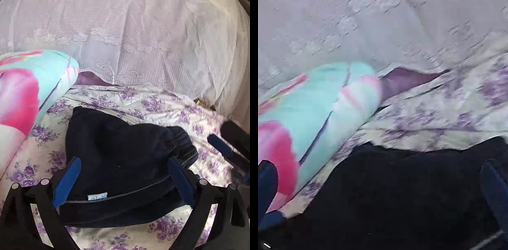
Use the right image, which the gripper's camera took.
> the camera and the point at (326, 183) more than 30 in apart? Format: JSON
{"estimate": false}
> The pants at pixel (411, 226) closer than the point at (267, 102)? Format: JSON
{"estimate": true}
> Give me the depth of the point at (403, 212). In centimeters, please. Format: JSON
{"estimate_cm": 21.8}
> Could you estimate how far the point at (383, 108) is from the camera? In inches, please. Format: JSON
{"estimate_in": 19.3}
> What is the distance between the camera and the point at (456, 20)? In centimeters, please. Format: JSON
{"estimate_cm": 35.8}
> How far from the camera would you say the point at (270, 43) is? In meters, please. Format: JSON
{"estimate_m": 0.617}
